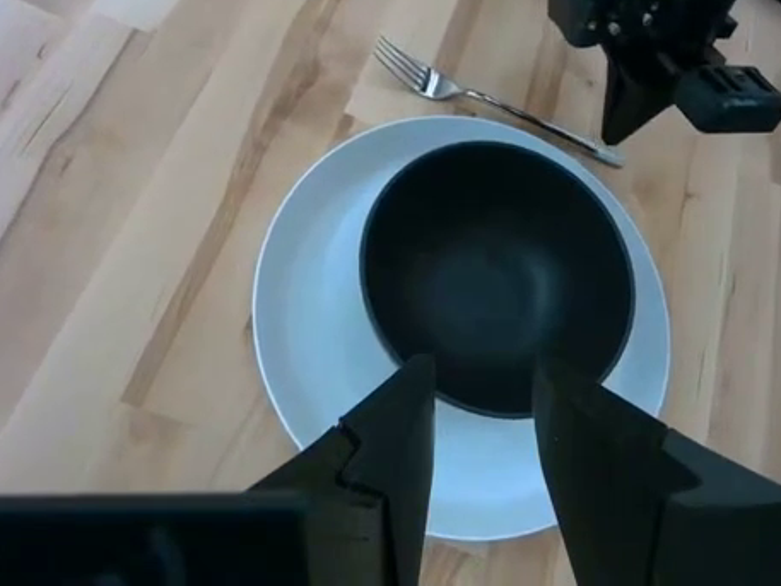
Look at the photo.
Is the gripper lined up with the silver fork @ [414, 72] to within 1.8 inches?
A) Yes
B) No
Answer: B) No
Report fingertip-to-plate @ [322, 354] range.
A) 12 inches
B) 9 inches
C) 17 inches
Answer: B) 9 inches
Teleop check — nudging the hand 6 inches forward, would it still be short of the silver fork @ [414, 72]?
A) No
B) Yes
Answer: B) Yes
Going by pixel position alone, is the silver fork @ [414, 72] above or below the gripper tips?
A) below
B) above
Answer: B) above
